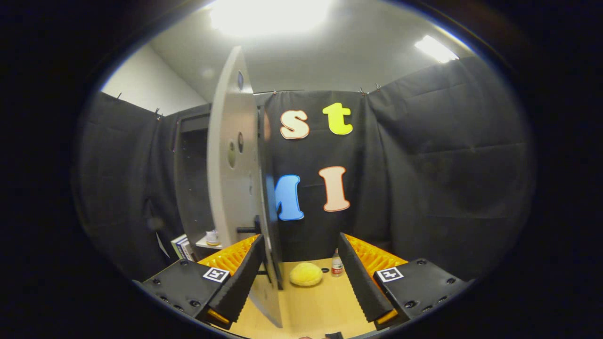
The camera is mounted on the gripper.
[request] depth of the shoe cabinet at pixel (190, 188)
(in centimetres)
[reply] Approximately 54.2 centimetres.
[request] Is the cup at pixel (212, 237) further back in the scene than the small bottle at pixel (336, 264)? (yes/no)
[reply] No.
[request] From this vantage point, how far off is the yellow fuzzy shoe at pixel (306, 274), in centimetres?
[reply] Approximately 59.7 centimetres.
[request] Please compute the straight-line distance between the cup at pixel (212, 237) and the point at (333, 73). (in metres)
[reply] Approximately 1.696 metres.
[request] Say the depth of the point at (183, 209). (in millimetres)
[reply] Approximately 461 millimetres.
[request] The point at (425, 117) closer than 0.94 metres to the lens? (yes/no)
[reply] Yes.
